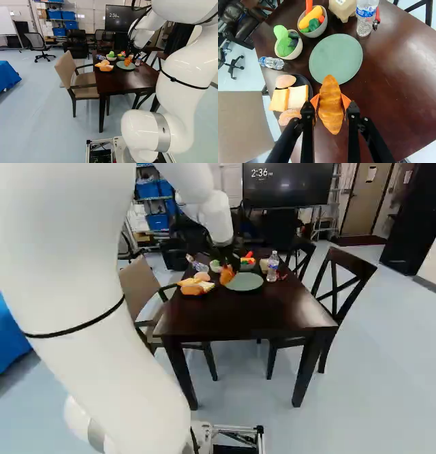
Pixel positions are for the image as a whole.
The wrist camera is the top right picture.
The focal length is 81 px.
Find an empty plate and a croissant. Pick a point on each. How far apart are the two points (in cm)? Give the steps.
Empty plate: pixel (336, 57), depth ≈ 38.3 cm
Croissant: pixel (331, 114), depth ≈ 17.1 cm
Difference across the image ≈ 18.9 cm
Depth difference = 38.3 - 17.1 = 21.2 cm
Total distance = √(difference across the image² + depth difference²) = √(18.9² + 21.2²) = 28.4 cm
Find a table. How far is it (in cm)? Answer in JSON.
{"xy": [388, 95], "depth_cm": 29.1}
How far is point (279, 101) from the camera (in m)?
0.403
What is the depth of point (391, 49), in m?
0.316
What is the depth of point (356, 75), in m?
0.342
